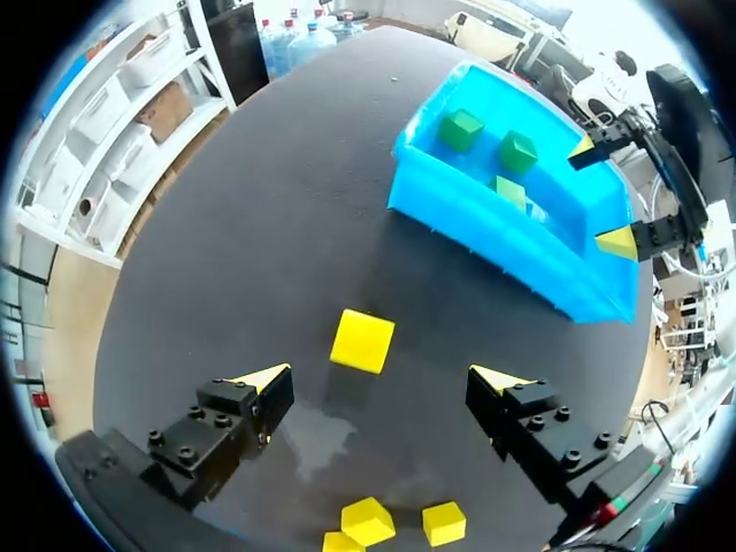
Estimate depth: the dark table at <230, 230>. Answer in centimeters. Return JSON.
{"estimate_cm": 16.7}

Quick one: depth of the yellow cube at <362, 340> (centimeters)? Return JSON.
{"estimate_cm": 13.5}

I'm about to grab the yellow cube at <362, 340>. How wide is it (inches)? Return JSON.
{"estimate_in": 1.2}

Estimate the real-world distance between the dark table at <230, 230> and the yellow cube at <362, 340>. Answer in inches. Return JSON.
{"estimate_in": 5.4}

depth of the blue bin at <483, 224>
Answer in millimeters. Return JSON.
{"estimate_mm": 140}

